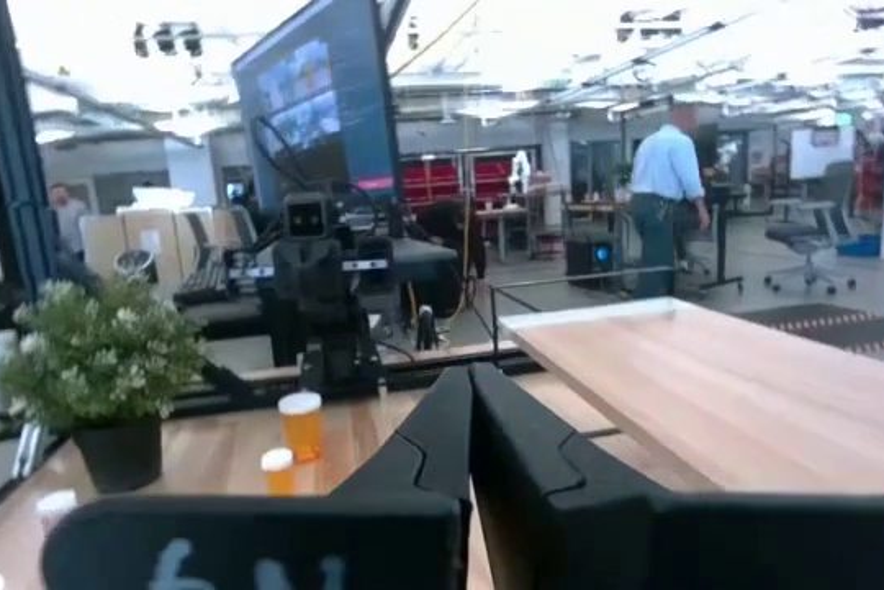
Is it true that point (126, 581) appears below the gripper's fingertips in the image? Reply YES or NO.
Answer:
YES
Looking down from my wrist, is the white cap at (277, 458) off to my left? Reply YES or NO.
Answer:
YES
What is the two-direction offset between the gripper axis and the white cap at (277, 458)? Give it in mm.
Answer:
left 137 mm, down 239 mm
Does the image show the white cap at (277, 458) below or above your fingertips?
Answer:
below
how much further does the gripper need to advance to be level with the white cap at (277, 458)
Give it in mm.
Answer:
around 291 mm
